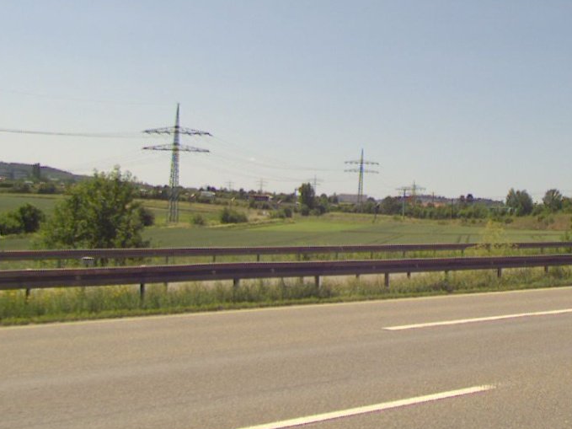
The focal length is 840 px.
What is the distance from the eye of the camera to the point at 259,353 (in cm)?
987

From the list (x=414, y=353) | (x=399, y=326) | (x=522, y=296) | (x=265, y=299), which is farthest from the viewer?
(x=522, y=296)

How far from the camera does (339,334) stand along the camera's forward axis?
1145cm

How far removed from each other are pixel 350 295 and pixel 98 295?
201 inches

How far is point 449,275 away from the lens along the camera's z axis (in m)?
19.7

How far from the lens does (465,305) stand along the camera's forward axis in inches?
611

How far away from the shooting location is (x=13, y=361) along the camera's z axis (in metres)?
9.44

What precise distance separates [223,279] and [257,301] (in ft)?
4.39

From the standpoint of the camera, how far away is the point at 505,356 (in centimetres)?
931

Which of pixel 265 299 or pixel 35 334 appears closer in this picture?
pixel 35 334

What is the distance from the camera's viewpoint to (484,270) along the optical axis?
21.6 meters

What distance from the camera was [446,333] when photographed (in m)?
11.4

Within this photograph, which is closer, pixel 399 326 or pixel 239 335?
pixel 239 335

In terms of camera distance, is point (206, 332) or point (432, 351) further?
point (206, 332)

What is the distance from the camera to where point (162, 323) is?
514 inches

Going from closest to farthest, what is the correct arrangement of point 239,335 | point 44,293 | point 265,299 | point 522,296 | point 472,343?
1. point 472,343
2. point 239,335
3. point 44,293
4. point 265,299
5. point 522,296

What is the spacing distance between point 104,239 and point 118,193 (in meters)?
3.46

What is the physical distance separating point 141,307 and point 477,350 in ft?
22.1

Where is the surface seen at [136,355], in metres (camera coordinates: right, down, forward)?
(-1.68, 1.55, 9.73)

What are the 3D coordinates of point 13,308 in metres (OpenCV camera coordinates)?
(-4.32, 1.44, 13.78)

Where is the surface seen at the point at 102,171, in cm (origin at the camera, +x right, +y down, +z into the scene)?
(-762, -175, 3600)

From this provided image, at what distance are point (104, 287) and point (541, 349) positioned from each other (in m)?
8.49

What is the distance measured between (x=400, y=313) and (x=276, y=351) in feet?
14.3
